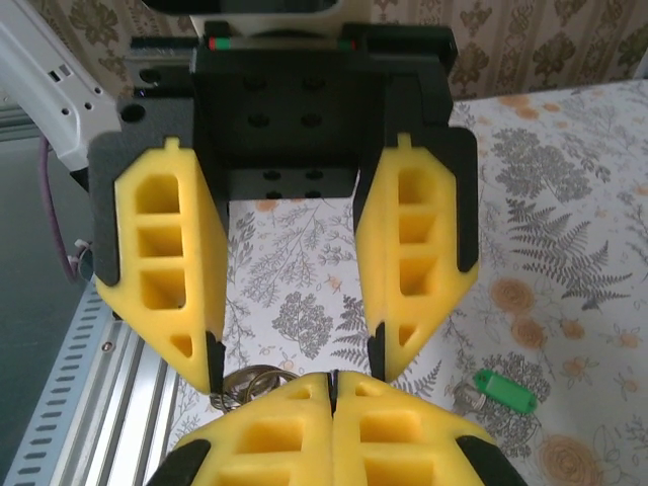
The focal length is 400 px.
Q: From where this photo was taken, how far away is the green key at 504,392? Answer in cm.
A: 31.9 cm.
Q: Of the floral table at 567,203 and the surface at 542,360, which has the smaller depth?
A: The surface at 542,360.
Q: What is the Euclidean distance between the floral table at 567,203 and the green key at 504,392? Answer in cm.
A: 25.2 cm.
